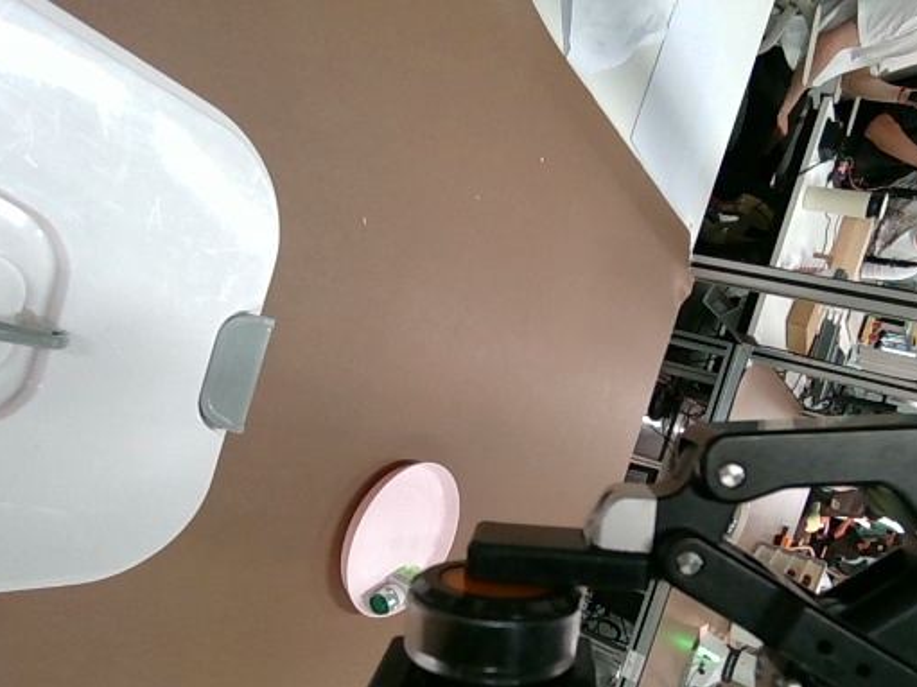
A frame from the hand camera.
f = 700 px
true length of the switch = 1.4 inches.
